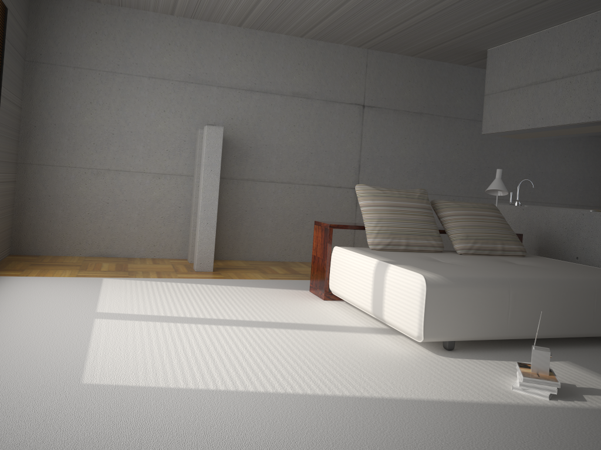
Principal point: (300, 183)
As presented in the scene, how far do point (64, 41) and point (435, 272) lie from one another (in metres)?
5.22

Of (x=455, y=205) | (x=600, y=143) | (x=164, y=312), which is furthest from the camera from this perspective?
(x=600, y=143)

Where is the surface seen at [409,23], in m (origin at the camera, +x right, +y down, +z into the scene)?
(1.34, -1.96, 6.35)

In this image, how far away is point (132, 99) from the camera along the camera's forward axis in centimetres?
655

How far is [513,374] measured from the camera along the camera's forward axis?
3129 mm

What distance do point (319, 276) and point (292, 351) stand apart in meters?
1.74

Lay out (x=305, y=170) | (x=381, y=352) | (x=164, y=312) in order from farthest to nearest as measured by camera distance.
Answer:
(x=305, y=170) > (x=164, y=312) > (x=381, y=352)

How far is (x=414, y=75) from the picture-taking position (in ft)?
25.8

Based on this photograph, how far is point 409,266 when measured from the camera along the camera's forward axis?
3.76 m

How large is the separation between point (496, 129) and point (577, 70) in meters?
1.37

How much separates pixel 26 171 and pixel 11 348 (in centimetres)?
377

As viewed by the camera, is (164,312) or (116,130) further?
(116,130)

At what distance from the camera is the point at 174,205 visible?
6.74m

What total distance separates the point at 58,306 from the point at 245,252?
10.8 feet

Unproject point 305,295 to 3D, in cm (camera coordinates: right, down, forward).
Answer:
(5, 108, 504)

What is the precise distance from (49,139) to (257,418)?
202 inches

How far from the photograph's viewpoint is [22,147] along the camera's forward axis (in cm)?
616

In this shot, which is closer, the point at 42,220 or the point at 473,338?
the point at 473,338

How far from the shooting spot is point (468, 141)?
26.8ft

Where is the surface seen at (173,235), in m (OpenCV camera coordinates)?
(-1.65, 0.67, 6.74)

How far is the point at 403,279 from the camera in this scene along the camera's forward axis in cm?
359

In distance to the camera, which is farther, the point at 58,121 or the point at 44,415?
the point at 58,121

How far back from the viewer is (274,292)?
504 cm
